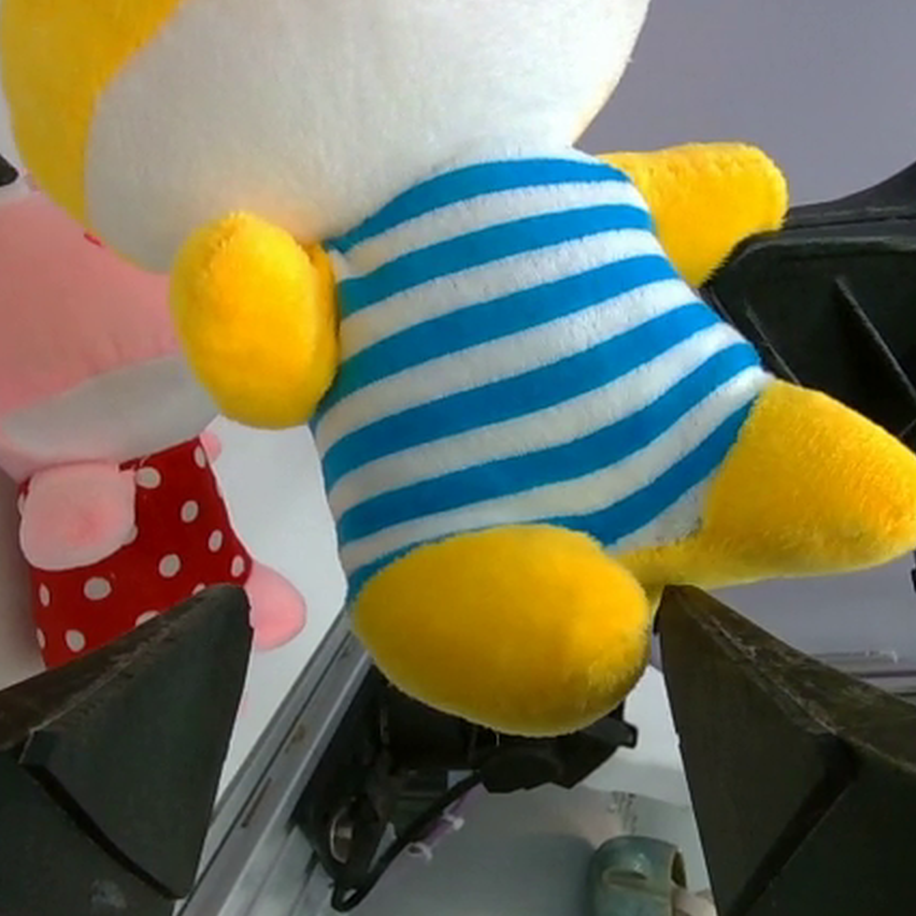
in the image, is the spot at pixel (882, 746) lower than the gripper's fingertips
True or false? True.
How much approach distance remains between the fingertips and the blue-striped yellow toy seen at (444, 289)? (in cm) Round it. 2 cm ahead.
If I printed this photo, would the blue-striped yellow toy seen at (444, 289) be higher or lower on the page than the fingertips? The blue-striped yellow toy seen at (444, 289) is higher in the photo.
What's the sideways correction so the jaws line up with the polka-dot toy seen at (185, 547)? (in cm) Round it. Best guess: 10 cm to the left.
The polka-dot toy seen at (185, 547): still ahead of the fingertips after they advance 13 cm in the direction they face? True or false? False
